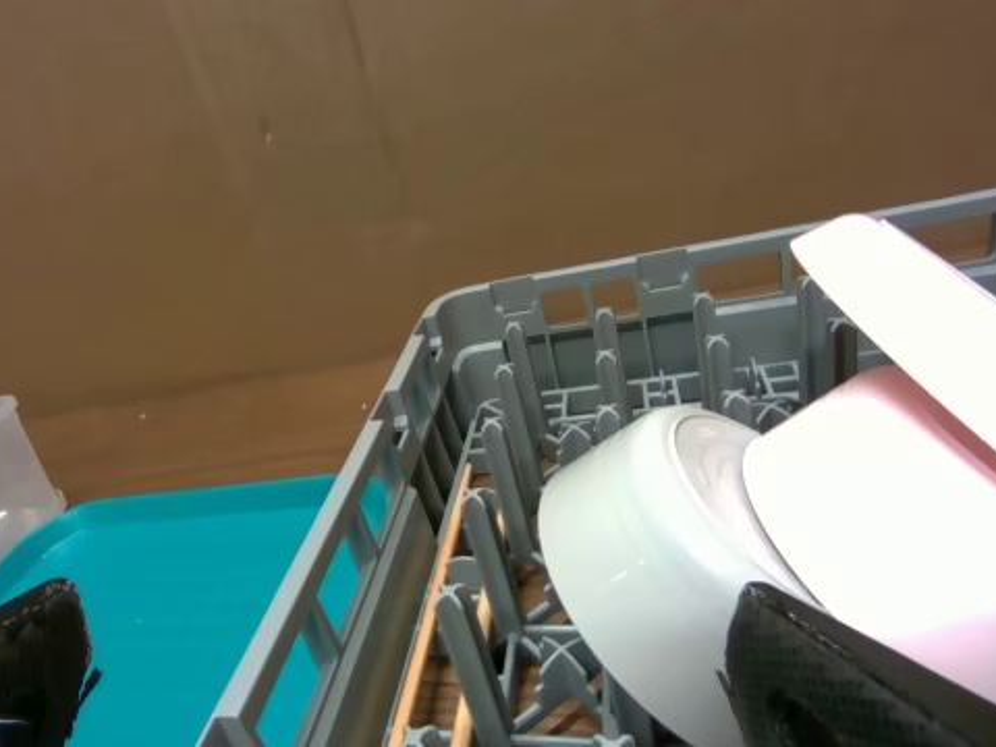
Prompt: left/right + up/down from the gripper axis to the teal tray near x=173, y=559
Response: To center the teal tray near x=173, y=559 on the tool axis, the gripper moves 15.8 centimeters to the left and 23.1 centimeters down.

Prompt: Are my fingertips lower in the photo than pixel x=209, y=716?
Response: No.

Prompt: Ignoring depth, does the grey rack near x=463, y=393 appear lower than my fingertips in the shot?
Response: No.

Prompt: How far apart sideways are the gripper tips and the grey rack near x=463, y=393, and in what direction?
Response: 3.7 centimeters to the right to line up with the grey rack near x=463, y=393.

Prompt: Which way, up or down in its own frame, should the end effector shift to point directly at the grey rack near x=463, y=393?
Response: To aim directly at the grey rack near x=463, y=393, the end effector must shift, in its own frame, down.

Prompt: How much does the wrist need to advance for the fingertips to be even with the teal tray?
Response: It's 28.4 centimeters.

